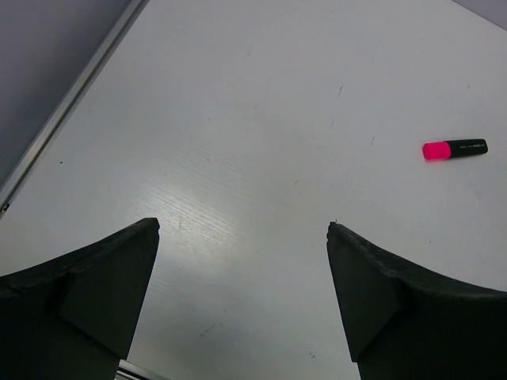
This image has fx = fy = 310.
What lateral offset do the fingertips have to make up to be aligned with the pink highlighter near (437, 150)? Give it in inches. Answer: right 10.5
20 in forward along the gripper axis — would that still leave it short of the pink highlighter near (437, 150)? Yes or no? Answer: no
